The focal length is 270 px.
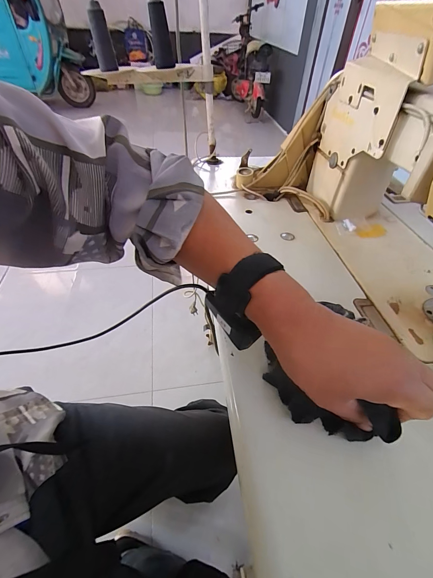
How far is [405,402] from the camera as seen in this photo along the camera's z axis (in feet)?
0.655

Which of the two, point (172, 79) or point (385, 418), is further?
point (172, 79)

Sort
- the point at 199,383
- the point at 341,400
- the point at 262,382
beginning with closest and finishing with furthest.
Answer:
the point at 341,400 → the point at 262,382 → the point at 199,383

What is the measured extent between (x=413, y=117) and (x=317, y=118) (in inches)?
9.92

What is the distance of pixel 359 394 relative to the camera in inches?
8.08

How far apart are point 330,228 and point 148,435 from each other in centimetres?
51.9

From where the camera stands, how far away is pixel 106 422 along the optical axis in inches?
18.84

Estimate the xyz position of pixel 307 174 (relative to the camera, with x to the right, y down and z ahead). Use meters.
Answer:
(0.212, -0.259, 0.647)

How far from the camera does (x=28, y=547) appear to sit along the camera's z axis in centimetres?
30.1

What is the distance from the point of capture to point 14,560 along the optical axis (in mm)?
284

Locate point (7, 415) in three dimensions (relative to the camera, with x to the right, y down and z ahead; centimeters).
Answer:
(-34.2, 21.1, 44.1)

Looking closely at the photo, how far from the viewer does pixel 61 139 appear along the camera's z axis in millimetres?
239

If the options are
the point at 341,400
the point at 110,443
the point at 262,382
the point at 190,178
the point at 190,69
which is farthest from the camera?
the point at 190,69

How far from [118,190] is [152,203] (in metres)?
0.035

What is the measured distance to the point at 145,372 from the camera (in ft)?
3.826

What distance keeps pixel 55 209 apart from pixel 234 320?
18.6 centimetres

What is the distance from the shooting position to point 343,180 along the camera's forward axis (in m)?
0.516

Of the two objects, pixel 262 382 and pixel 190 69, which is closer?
pixel 262 382

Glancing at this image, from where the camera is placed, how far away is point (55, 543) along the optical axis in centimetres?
33.0

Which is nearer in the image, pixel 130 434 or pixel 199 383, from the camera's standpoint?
pixel 130 434

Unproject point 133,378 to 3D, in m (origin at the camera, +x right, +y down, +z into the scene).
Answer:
(-0.355, 0.393, 1.148)

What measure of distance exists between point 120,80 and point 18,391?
0.711 m

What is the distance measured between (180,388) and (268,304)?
1.007 metres
